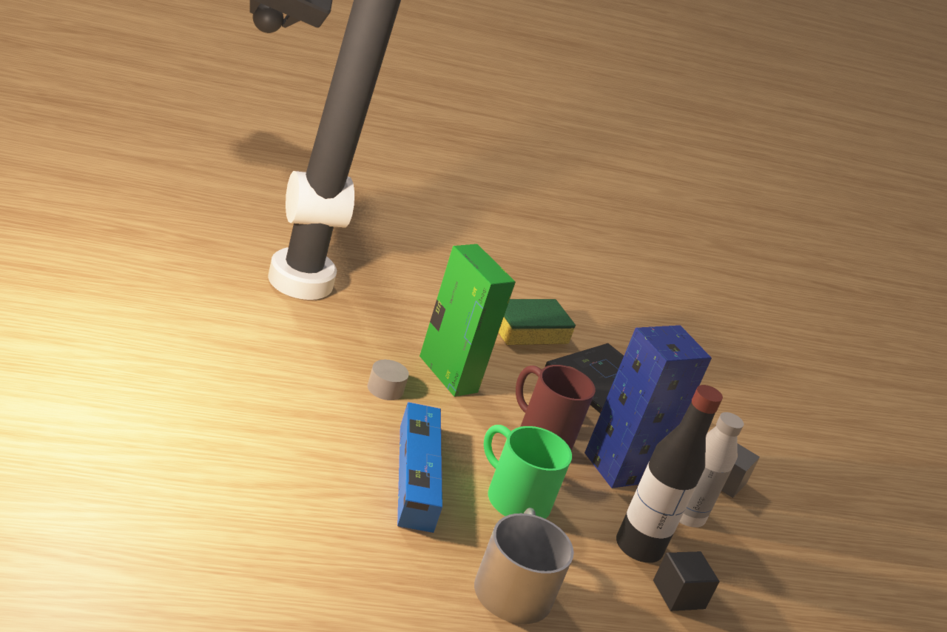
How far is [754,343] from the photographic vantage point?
1.976 metres

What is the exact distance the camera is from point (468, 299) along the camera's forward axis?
157.5 centimetres

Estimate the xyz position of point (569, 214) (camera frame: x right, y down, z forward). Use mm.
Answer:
(170, -180, 2188)

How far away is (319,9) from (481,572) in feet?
3.401

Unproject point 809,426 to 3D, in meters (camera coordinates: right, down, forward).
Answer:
(0.493, 0.162, 1.807)

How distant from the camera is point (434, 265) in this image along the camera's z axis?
6.252 ft

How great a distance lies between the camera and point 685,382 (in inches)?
58.69

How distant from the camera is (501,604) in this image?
4.269ft

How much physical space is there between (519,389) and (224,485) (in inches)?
16.62

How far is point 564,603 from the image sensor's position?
4.445 feet

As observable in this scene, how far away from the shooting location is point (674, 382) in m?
1.481

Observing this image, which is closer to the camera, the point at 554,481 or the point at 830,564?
the point at 554,481

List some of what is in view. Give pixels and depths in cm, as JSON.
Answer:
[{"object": "mug", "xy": [553, 405], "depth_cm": 152.1}]

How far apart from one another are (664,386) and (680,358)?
0.041 m

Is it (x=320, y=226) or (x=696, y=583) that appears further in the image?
(x=320, y=226)

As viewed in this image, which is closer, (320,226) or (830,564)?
(830,564)

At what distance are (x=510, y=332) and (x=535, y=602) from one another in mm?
538

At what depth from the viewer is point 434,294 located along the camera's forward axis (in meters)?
1.833
